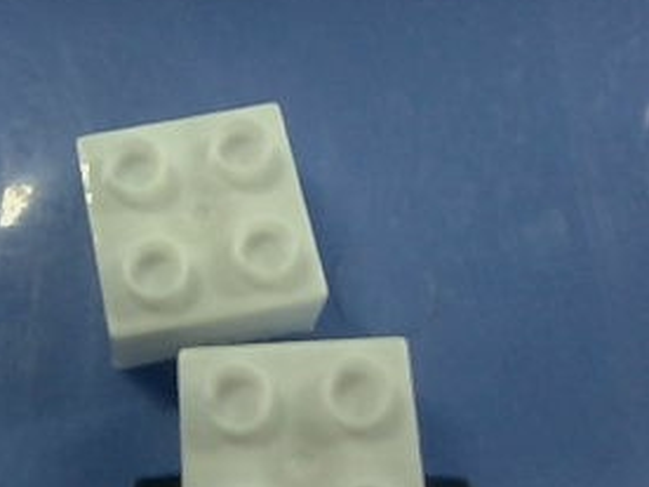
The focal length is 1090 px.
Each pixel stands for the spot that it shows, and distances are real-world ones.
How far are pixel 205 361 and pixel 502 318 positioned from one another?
2.16 inches

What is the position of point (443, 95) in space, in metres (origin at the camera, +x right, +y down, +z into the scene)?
(0.021, -0.026, 0.195)

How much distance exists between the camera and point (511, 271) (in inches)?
7.31

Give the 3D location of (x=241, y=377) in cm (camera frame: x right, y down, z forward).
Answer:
(-1.2, 1.8, 15.2)

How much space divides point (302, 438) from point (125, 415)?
34 mm

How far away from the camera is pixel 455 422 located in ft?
0.58

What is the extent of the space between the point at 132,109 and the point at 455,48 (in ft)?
0.19

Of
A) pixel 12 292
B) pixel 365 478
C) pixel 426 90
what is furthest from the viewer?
pixel 426 90

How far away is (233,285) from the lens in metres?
0.16

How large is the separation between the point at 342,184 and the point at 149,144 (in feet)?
0.13

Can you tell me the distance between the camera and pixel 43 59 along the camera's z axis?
0.616 ft

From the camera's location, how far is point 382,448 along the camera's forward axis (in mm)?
150

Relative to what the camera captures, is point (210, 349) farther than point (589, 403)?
No

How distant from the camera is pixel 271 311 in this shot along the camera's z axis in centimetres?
16.0

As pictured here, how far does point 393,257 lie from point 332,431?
0.04m

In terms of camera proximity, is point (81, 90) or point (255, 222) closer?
point (255, 222)

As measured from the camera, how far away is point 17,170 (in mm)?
180

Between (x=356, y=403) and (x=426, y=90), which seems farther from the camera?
(x=426, y=90)

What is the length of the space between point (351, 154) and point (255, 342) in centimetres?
3.9

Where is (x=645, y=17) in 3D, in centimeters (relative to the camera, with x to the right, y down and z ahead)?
(5.9, -4.2, 20.5)

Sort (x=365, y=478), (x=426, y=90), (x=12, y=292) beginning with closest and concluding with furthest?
(x=365, y=478) → (x=12, y=292) → (x=426, y=90)

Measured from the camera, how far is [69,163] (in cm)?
18.2

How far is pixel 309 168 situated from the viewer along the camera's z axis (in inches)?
7.38
